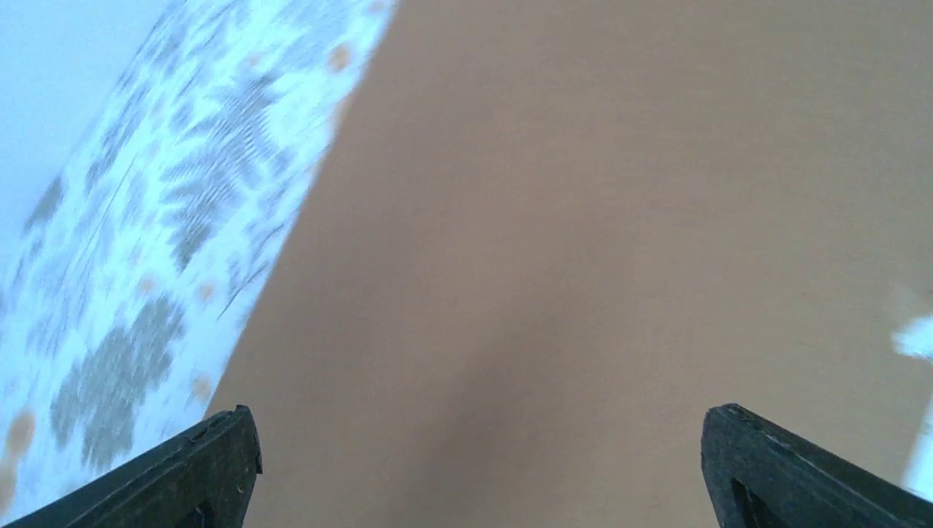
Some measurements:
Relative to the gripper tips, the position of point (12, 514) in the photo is lower.
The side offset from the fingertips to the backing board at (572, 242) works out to 5 cm right.
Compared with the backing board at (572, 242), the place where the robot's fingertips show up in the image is lower.
